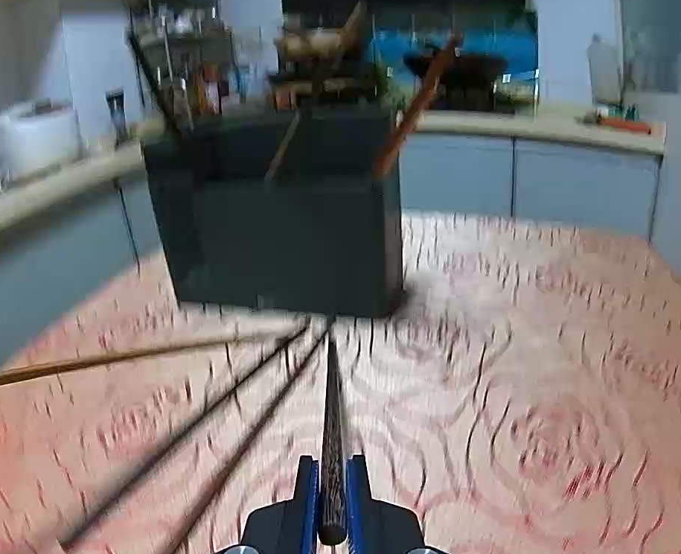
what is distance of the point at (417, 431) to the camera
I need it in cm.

It's about 24.9 cm away.

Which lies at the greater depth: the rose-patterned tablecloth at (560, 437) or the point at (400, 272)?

The point at (400, 272) is further away.

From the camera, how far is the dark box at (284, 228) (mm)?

It's about 355 mm away.

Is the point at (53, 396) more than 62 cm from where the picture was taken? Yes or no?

No

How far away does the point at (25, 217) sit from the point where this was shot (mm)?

Approximately 701 mm.

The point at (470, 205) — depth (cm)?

115.6 cm, roughly.

